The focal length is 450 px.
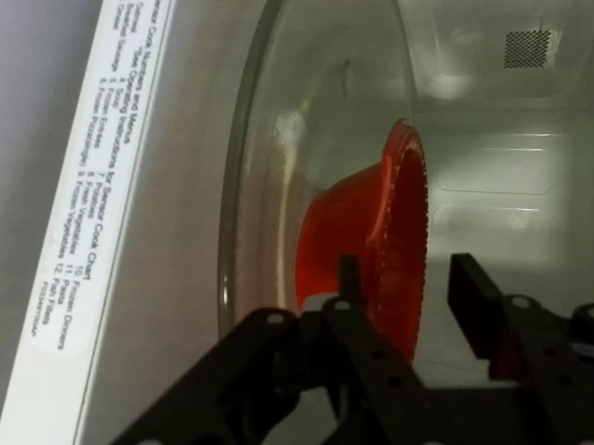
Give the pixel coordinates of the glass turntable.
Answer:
[231,246]

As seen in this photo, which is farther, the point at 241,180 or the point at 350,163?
the point at 350,163

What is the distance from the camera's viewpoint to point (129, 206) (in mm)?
146

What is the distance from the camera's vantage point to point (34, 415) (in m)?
0.14

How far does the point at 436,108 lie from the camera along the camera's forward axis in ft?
1.74

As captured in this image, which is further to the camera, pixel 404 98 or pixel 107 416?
pixel 404 98

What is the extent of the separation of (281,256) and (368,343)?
0.11 meters

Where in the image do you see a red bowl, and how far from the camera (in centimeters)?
[336,217], 20.2 centimeters

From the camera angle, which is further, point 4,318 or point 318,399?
point 318,399

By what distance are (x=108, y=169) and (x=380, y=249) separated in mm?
97

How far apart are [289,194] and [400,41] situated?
237 millimetres

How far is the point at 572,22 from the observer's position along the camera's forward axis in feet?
1.23

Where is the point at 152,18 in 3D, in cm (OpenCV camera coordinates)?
(-4.8, -6.9, 15.7)

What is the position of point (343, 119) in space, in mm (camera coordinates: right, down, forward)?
(29, -63, 276)

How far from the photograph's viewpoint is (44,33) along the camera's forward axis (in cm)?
18.1

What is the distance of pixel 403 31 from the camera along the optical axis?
39.0cm

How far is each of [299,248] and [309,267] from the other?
0.51 inches

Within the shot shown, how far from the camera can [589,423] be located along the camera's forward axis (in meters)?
0.07

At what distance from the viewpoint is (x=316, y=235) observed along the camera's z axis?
21.1 cm
